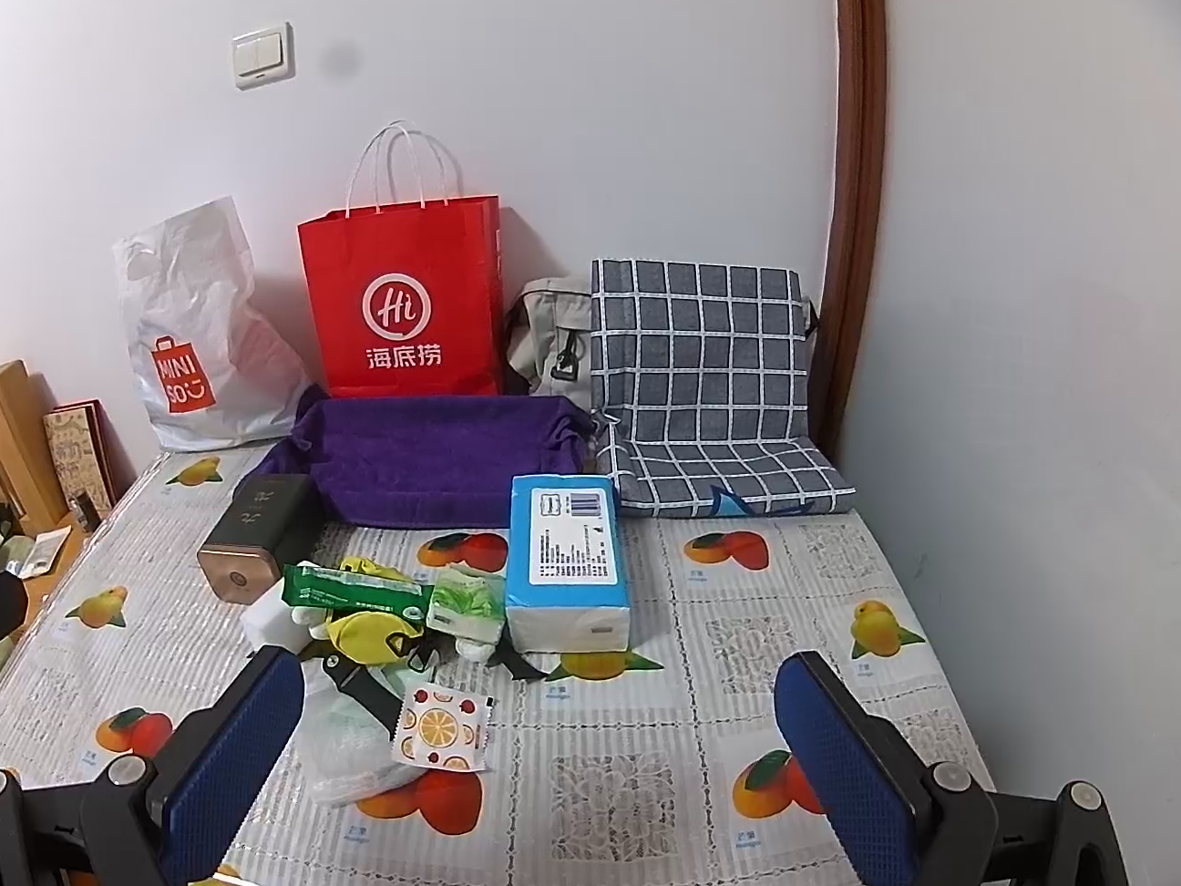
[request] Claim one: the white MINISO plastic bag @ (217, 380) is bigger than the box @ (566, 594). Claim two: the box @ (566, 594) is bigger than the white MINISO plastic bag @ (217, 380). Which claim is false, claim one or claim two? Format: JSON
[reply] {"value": "claim two"}
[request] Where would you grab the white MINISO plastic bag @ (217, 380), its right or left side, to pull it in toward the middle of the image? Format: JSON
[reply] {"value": "right"}
